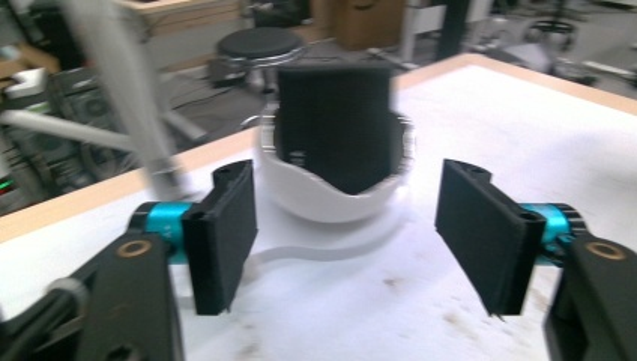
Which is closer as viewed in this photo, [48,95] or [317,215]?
[317,215]

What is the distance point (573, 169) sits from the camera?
1.252ft

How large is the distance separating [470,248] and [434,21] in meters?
2.541

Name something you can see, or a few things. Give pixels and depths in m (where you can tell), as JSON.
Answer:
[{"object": "black block", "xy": [337, 119], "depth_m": 0.266}, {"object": "holder", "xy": [331, 202], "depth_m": 0.253}, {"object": "post", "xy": [119, 83]}]

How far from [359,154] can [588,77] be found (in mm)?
2570

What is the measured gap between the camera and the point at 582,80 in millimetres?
2038

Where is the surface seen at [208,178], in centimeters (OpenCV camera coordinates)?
(-12.9, -0.3, 38.0)

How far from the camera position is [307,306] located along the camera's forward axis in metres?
0.256

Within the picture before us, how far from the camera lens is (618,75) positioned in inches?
82.98

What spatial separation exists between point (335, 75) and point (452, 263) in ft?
0.616

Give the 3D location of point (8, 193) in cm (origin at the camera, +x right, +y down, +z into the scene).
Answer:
(-118.2, 4.8, 123.3)

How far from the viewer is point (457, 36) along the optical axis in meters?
1.342

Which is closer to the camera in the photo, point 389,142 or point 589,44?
point 389,142

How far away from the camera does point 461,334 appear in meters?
0.236

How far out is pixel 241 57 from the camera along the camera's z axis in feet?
3.567

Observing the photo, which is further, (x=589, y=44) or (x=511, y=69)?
(x=589, y=44)

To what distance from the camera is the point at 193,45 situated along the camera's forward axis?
1640mm

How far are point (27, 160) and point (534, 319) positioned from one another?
1.547 meters
